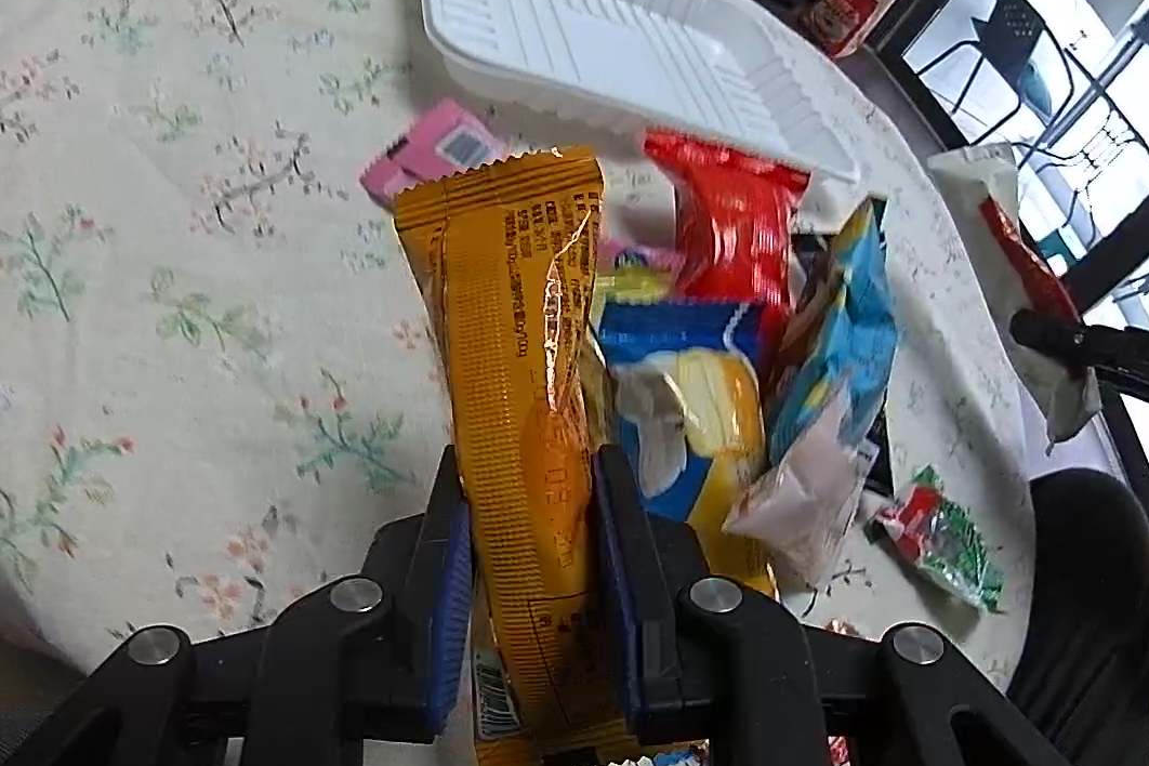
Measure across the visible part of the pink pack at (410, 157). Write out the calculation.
Real size ≈ 5.2 cm
Endpoints: (361, 180), (483, 124)
Size in the image = √((483 − 361)² + (180 − 124)²) = 134 px
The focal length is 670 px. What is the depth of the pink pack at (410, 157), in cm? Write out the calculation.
Distance = focal length × real size ÷ size in the image = 670 × 5.2 ÷ 134 = 26.0 cm
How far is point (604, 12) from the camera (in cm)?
42.0
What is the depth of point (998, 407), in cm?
35.8
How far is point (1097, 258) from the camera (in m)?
1.75
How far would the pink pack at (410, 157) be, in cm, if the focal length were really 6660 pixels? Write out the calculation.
Distance = focal length × real size ÷ size in the image = 6660 × 5.2 ÷ 134 = 258.4 cm
